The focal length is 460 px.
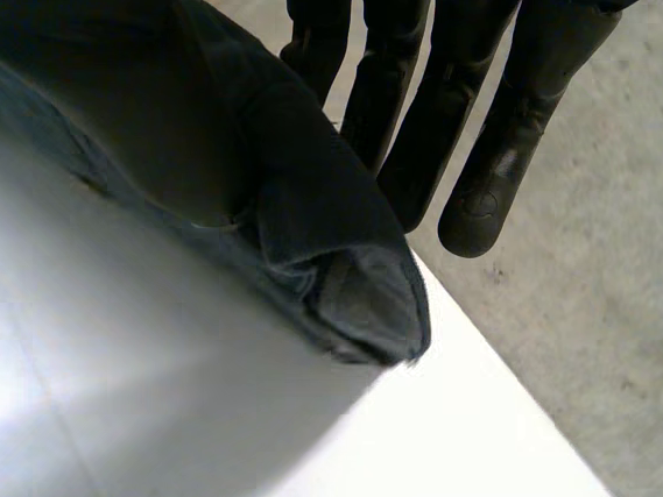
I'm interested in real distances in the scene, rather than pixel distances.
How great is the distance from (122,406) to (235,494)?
8.1 cm

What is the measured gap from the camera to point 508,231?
2.063 feet

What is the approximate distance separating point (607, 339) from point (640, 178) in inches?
7.90

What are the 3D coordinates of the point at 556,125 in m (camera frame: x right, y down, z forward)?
(0.287, -0.158, 0.584)

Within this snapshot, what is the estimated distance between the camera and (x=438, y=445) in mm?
413

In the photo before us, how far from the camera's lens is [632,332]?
56.1 centimetres

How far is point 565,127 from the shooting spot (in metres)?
0.579

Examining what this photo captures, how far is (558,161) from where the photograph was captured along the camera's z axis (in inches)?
23.10

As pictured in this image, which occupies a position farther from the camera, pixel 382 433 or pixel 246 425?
pixel 382 433

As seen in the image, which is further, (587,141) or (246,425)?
(587,141)

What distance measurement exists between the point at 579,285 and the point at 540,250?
2.53 inches

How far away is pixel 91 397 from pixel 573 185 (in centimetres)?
57.3

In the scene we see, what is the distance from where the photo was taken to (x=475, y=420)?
1.594 ft

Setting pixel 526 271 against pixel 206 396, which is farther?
pixel 526 271

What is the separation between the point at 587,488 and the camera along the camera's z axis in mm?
555

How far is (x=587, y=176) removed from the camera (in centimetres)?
57.1

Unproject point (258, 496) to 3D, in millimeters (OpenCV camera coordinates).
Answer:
(-43, 146, 269)
